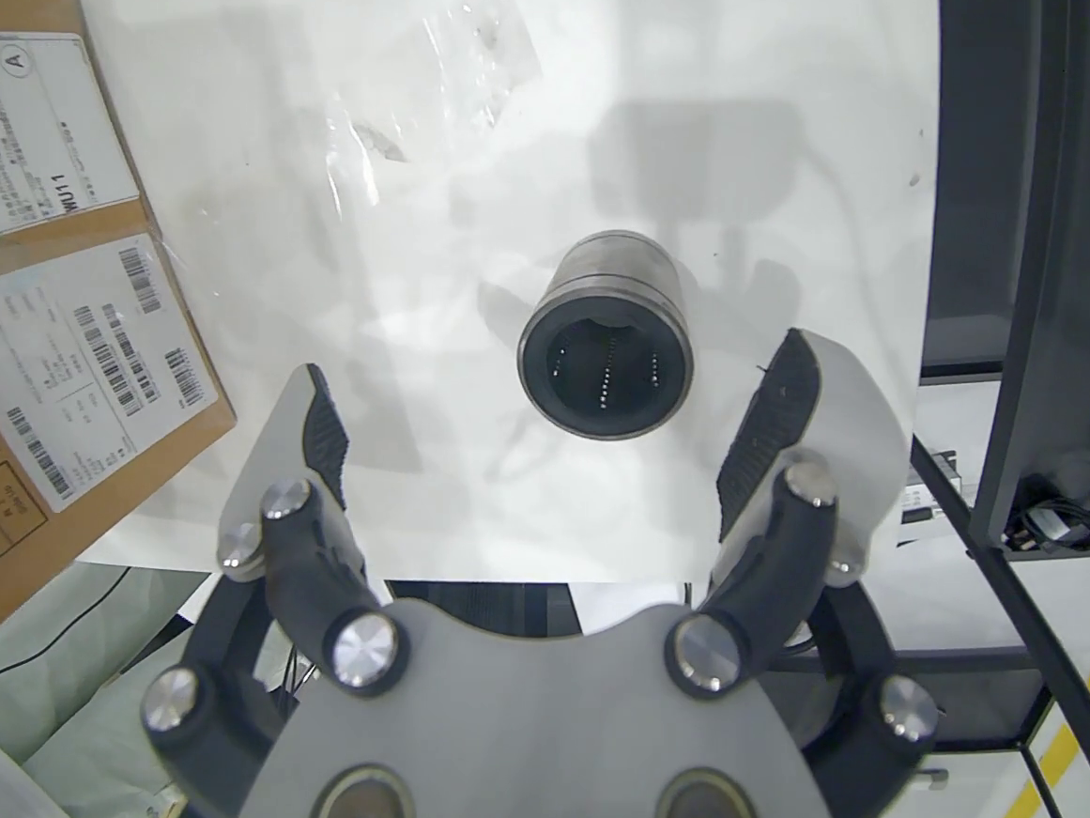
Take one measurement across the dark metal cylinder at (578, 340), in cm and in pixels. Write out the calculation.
Actual size ≈ 4.9 cm
Edge pixels: (518, 351), (685, 323)
Size in the image = √((685 − 518)² + (351 − 323)²) = 169 px
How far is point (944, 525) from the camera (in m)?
0.780
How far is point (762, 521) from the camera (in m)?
0.077
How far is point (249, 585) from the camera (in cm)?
7.8
